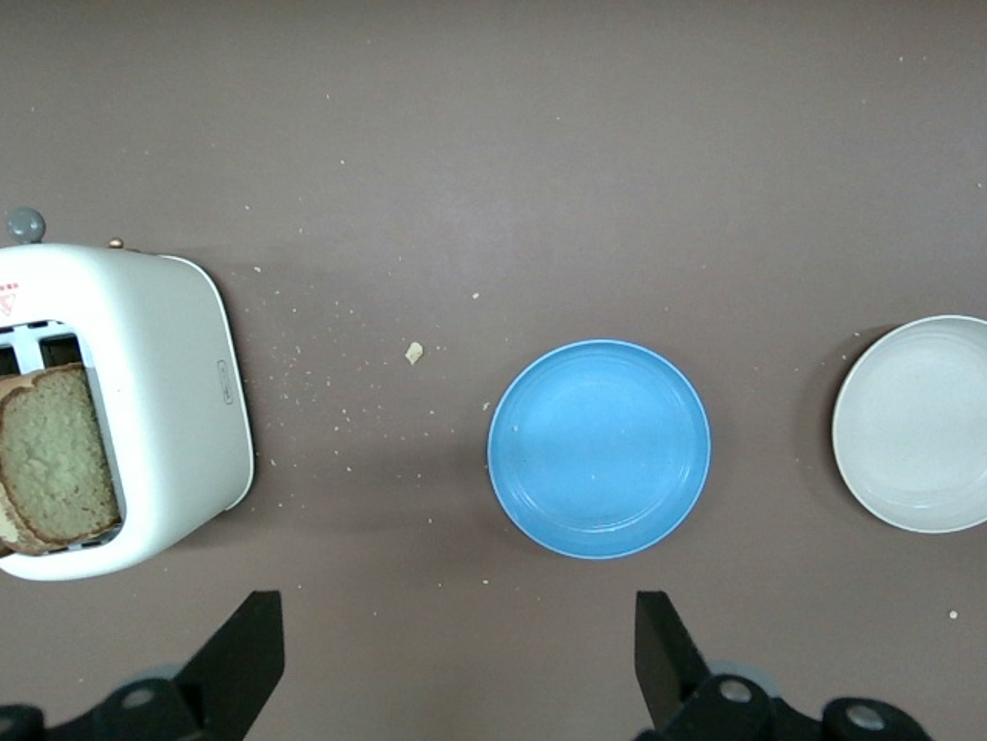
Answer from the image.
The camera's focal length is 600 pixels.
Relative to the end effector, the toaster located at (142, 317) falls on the left.
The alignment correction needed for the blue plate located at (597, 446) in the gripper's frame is 10.1 cm to the right and 3.5 cm down.
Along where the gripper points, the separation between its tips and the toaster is 24.4 cm.
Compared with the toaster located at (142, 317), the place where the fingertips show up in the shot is lower.
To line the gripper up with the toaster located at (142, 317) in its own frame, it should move 23.0 cm to the left and 8.2 cm up.
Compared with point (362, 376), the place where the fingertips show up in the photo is lower.
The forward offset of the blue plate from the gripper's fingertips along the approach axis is 38.4 cm.
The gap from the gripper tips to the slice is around 36.1 cm.
